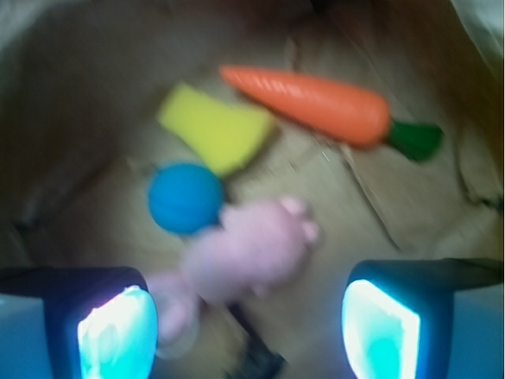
For the orange carrot seen at x=316, y=99, the width is 29 mm.
The maximum extent of the orange carrot seen at x=316, y=99 is roughly 132 mm.
The distance between the lens and the pink plush toy seen at x=252, y=249 is 125 mm.
The camera depth at the yellow sponge wedge seen at x=217, y=126 is 142 mm.
